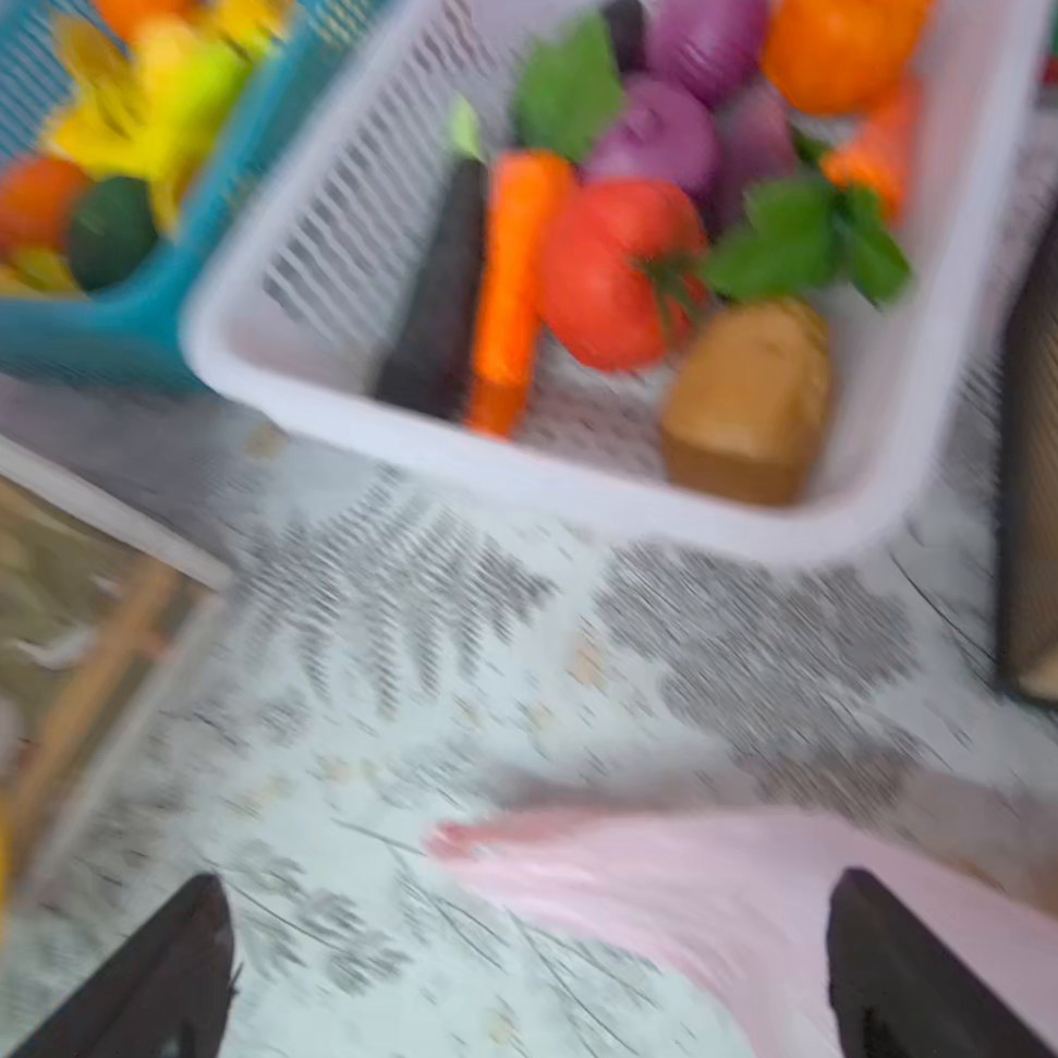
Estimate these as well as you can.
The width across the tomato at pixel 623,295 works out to 0.063 meters.
